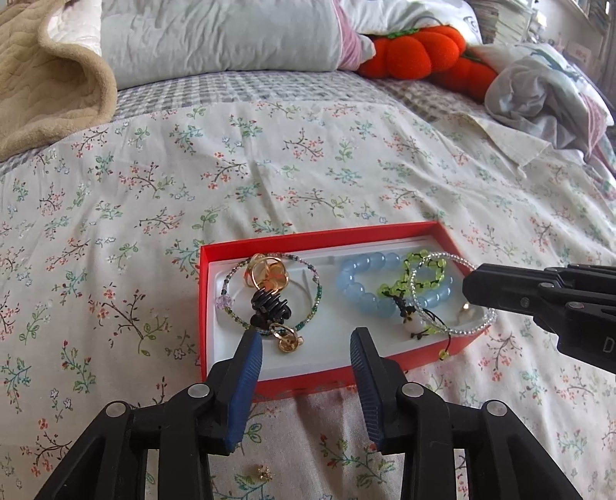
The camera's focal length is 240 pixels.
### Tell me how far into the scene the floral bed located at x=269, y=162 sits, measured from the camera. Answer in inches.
Estimated at 14 in.

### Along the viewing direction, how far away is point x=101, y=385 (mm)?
It's 152 mm away.

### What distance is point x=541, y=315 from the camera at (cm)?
I'd say 9 cm.

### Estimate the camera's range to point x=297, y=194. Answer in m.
About 0.31 m from the camera.

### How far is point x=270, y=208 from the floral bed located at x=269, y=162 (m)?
I'd say 0.10 m.

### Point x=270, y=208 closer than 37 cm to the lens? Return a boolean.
true

